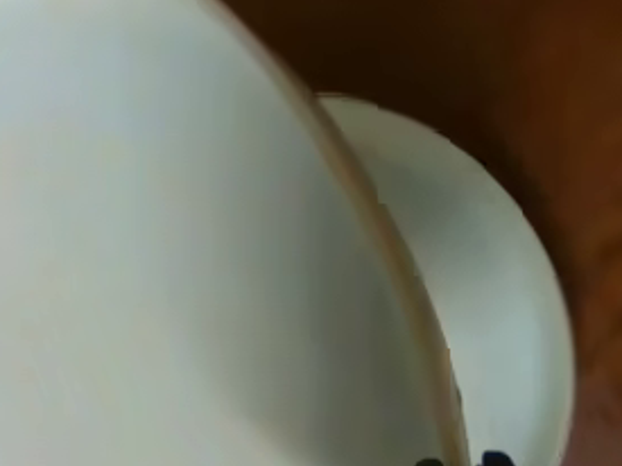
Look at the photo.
1. 16 centimeters: is the point at 546,154 farther than that from the camera?
Options: Yes | No
Yes
2. Tell me how far into the scene the point at 553,134 sits, measured from the camera.
Options: 24.1 centimeters | 35.5 centimeters
24.1 centimeters
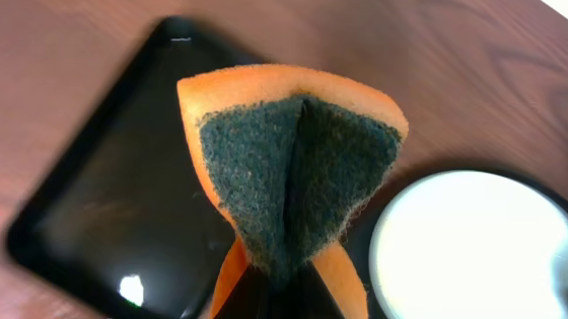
3. 17 centimeters: is the point at 191,47 farther than that from the camera?
Options: Yes | No
Yes
4. Tell me how far into the scene the point at 413,107 sits, measured from the camera.
Options: 8.6 centimeters | 23.3 centimeters | 38.3 centimeters | 14.1 centimeters
38.3 centimeters
